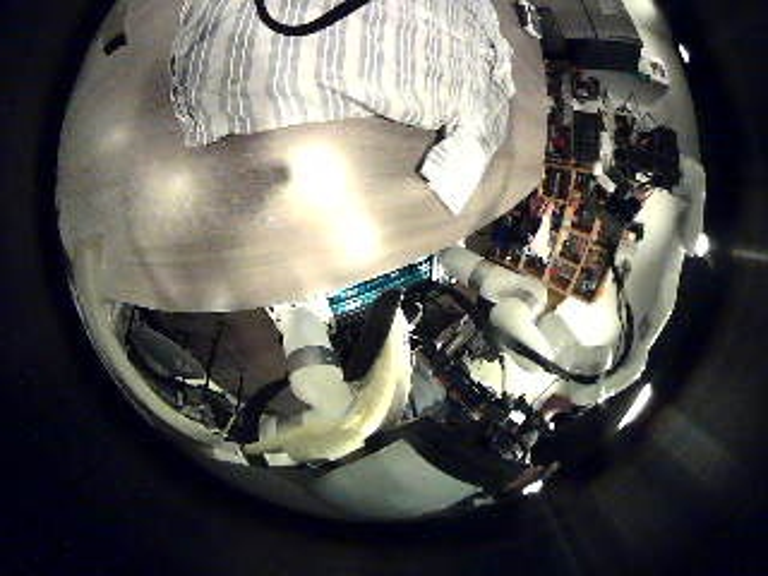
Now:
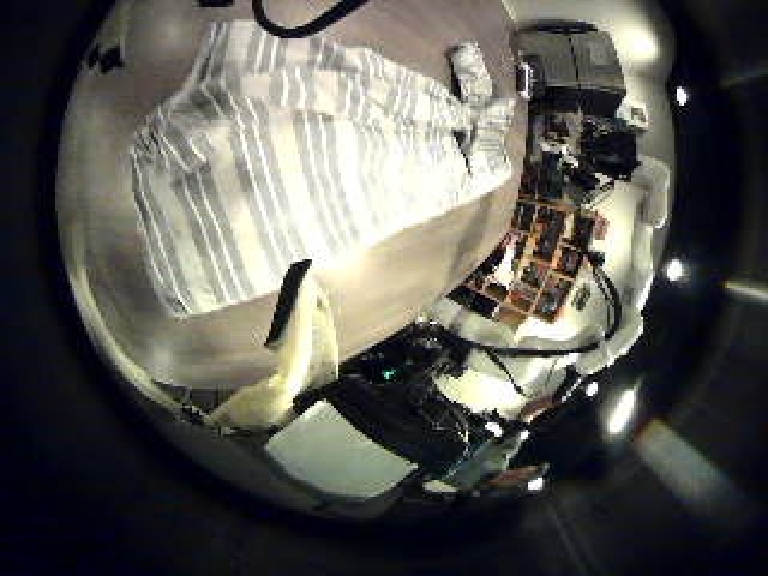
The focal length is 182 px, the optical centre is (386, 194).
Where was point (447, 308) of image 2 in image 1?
[466, 258]
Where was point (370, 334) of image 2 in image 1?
[355, 261]
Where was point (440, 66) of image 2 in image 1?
out of view
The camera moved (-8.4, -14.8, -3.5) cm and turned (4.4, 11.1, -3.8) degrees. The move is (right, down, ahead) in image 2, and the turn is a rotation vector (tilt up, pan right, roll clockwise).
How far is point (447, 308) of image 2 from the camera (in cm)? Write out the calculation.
Same point in image 1: (466, 258)
Lens distortion: too large to triangulate
Depth ≈ 51.8 cm
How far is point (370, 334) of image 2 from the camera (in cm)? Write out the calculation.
Same point in image 1: (355, 261)
Lens distortion: too large to triangulate
Depth ≈ 30.1 cm
